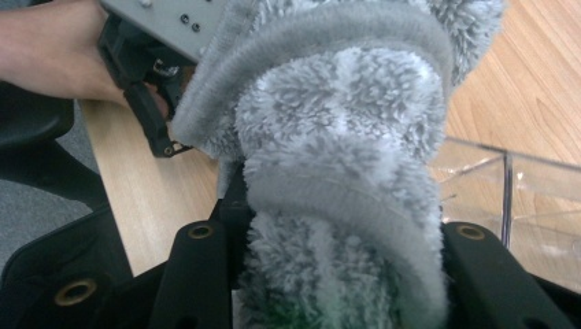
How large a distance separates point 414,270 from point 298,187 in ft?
0.096

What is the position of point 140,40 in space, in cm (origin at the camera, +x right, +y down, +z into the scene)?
(-8.8, -7.3, 17.4)

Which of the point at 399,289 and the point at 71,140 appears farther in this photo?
the point at 71,140

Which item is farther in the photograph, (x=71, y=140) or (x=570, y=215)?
(x=71, y=140)

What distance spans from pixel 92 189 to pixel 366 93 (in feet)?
1.566

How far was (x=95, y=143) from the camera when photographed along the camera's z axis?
277mm

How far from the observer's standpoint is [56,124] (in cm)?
24.8

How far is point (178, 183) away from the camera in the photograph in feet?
0.868

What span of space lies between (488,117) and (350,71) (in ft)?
0.859

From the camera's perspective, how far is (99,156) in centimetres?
27.4

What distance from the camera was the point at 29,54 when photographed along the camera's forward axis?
191mm

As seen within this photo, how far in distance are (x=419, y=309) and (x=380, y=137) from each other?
36 millimetres

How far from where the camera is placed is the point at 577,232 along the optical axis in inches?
9.50

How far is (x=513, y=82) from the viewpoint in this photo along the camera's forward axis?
0.273 m

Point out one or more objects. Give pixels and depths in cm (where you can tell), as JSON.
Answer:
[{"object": "fluffy grey cloth", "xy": [343, 158], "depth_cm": 6.3}, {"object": "box", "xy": [506, 206]}]

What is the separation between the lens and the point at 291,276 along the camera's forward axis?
0.220ft

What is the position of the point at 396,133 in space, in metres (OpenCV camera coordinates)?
(0.024, -0.007, 0.066)

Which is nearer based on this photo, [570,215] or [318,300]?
[318,300]
